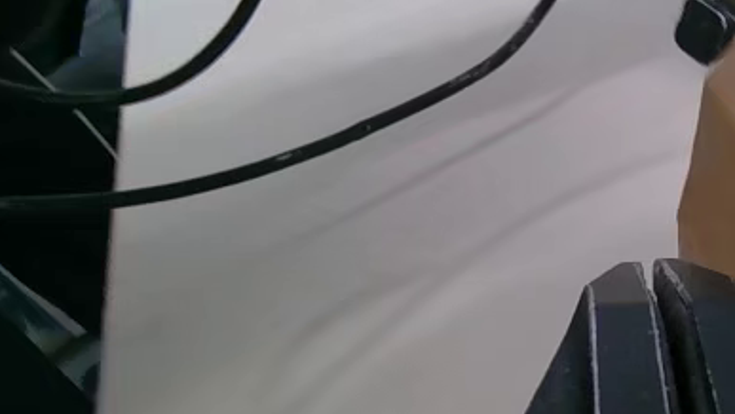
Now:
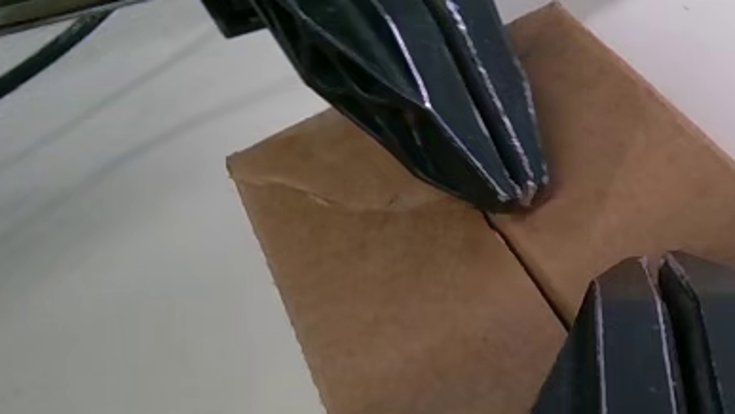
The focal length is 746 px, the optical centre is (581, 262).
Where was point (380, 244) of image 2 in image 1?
hidden
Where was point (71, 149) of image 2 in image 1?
[360, 210]
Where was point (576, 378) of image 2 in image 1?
on the gripper
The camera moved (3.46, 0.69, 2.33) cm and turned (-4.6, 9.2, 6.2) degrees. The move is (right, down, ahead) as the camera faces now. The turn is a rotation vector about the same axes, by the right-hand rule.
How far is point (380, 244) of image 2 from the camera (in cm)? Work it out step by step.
Match in image 1: hidden, so can't triangulate
Estimated depth: about 11.8 cm
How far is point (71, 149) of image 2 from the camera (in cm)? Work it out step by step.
Match in image 1: (360, 210)
Lens distortion: small
Corrected for the turn = (360, 210) rotated by (4.6, -9.2, -6.2) degrees = (212, 177)
Disparity in x = 212 - 71 = 141 px
Pixels from centre = 212 - 581 = -369 px
Depth = (focal length * move right - pixels from centre * move ahead) / disparity = (746 * 3.46 - (-369) * 2.33) / 141 = (2581.16 - (-859.77)) / 141 = 3440.93 / 141 = 24.4 cm
